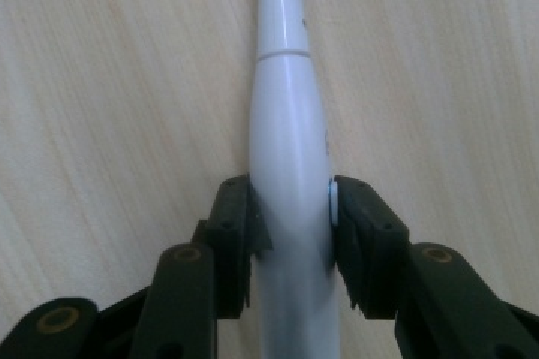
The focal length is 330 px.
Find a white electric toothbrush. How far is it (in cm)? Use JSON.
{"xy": [289, 165], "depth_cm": 8.3}
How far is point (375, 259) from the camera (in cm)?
7.2
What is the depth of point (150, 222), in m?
0.12
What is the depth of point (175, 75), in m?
0.11
